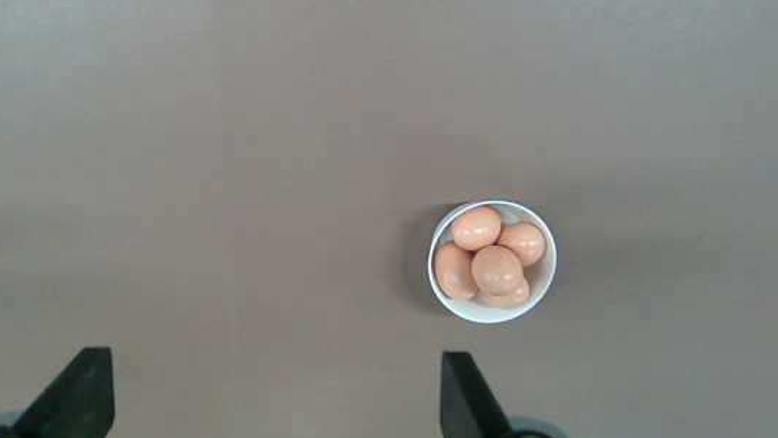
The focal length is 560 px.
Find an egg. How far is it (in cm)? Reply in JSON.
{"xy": [451, 259], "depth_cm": 51.4}
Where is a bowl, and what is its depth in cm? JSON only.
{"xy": [541, 272], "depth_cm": 52.2}
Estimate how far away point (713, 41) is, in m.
0.526
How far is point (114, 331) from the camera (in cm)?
57.5
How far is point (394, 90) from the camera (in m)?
0.533
